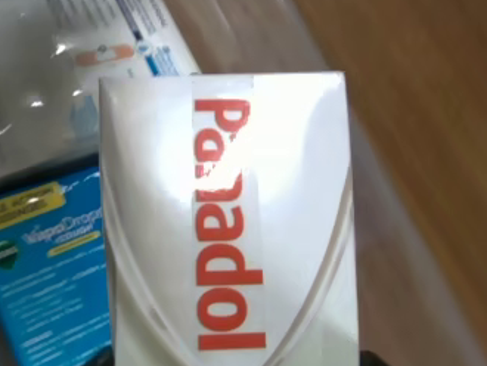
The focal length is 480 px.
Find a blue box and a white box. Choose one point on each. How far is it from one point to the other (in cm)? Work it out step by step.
Blue box: at (33, 230), depth ≈ 17.2 cm
White box: at (226, 145), depth ≈ 8.1 cm
Difference across the image ≈ 7.7 cm
Depth difference = 17.2 - 8.1 = 9.1 cm
Distance = √(difference across the image² + depth difference²) = √(7.7² + 9.1²) = 11.9 cm
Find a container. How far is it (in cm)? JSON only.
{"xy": [242, 27], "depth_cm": 28.2}
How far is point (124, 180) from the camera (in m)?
0.080
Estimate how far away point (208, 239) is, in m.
0.079
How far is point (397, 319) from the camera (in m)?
0.263
